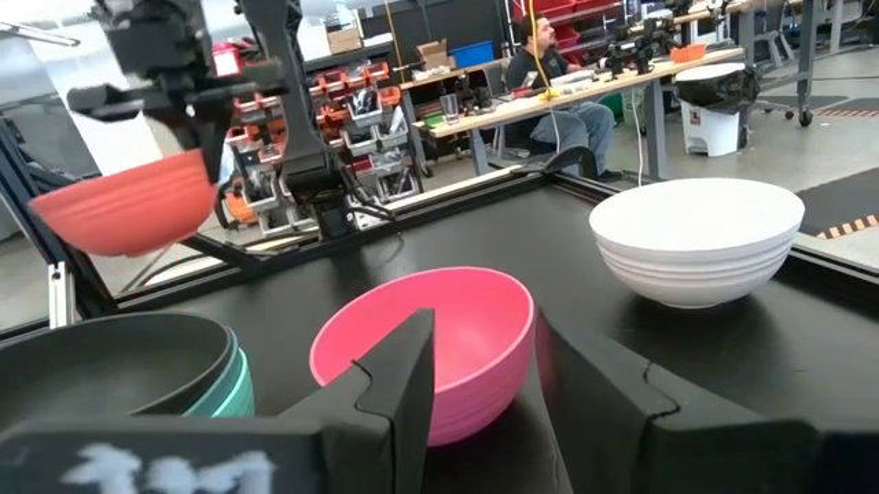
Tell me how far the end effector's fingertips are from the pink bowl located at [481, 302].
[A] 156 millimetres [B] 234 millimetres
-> [B] 234 millimetres
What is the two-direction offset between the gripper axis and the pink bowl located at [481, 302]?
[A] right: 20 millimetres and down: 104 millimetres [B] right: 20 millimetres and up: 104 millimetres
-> [A] right: 20 millimetres and down: 104 millimetres
